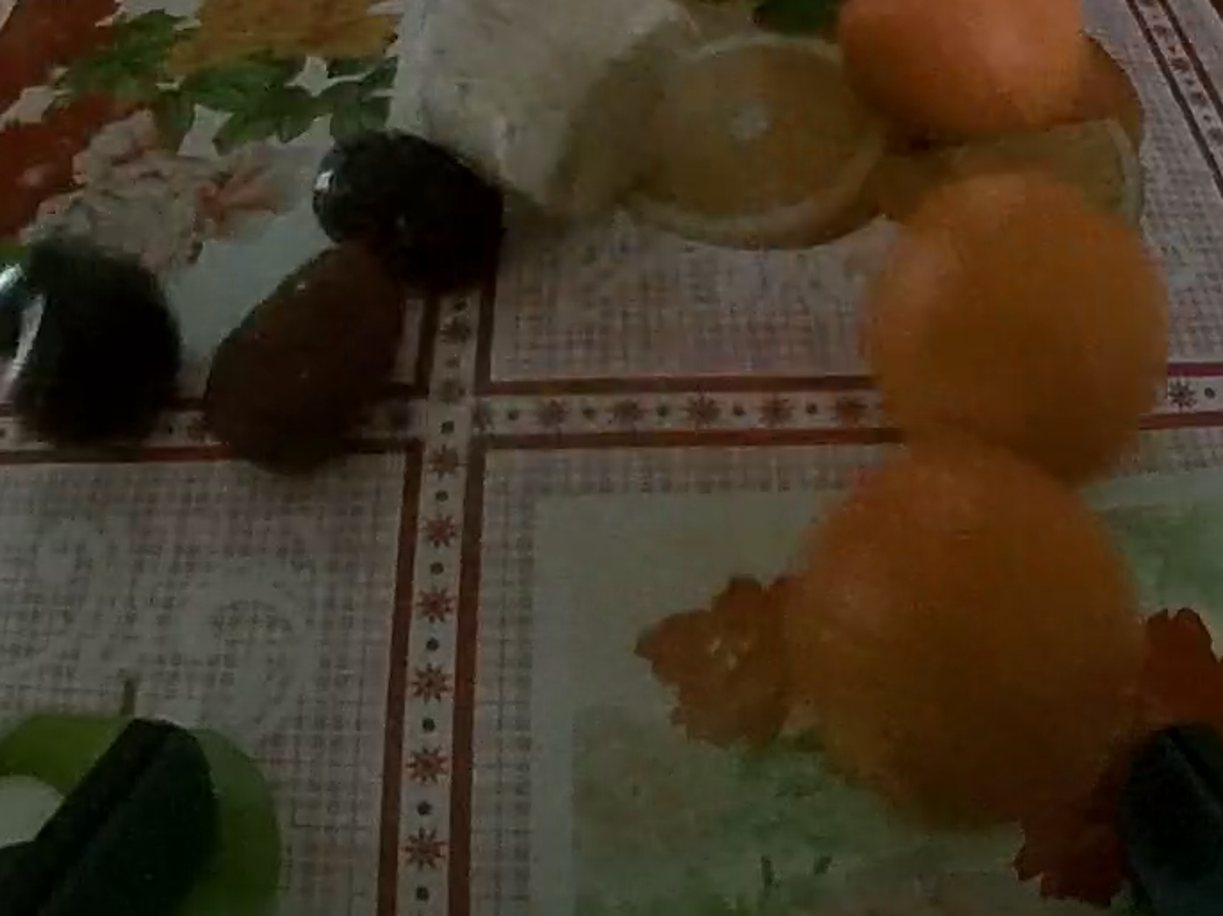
**Question:** From the camera's viewpoint, should the orange @ (965, 638) be moved left or right to close the sideways gap to the dark fruit @ (400, 196)?
**Answer:** Left

**Question:** Is it false that the orange @ (965, 638) is closer to the camera than the dark fruit @ (400, 196)?
**Answer:** No

**Question:** If the orange @ (965, 638) were moved to the other side of the dark fruit @ (400, 196), which way would it travel in the picture, left or right?
**Answer:** Left

**Question:** If the dark fruit @ (400, 196) were put where the orange @ (965, 638) is and the orange @ (965, 638) where the dark fruit @ (400, 196) is, would the orange @ (965, 638) be moving toward the camera?
**Answer:** No

